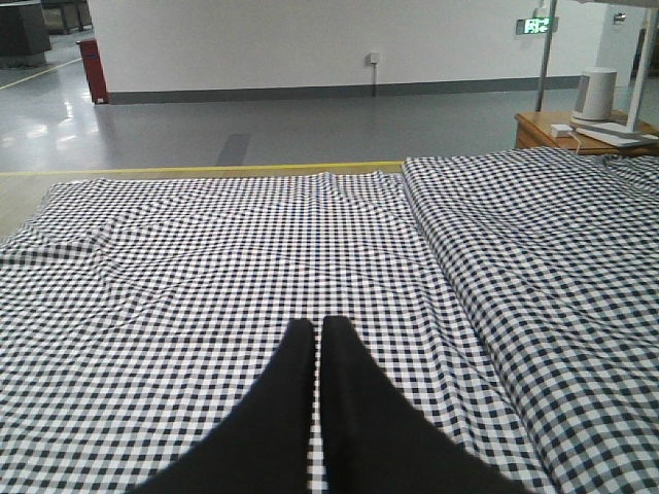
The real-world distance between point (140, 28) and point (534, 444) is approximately 479.0 centimetres.
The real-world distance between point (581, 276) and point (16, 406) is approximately 87.0 centimetres.
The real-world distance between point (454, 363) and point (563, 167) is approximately 71.4 centimetres.
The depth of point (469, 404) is 68.4 centimetres.
